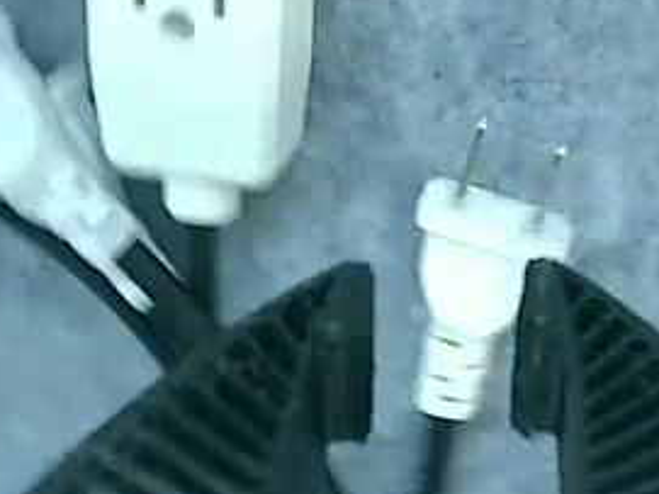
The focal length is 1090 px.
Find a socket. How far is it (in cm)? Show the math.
Location: (198, 6)
Edges: (88, 29), (314, 29)
Apparent span = 314 - 88 = 226 px
True span ≈ 3.2 cm
Depth = focal length × true span / apparent span = 1090 × 3.2 / 226 = 15.4 cm
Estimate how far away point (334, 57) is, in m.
0.174
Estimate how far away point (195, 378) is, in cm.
10.3
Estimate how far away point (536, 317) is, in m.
0.123
